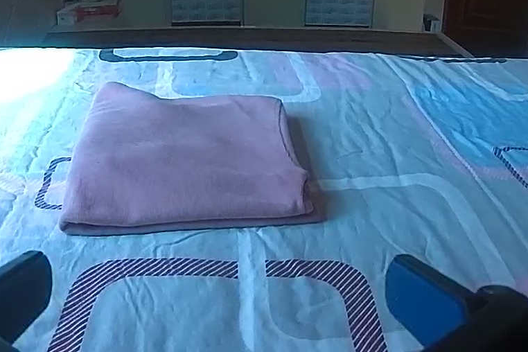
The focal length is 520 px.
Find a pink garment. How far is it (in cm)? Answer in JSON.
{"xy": [189, 161], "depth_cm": 55.2}
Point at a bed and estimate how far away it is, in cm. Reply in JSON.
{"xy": [373, 164], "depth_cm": 61.5}
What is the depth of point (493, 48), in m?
3.446
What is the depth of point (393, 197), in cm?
55.0
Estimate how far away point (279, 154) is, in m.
0.580
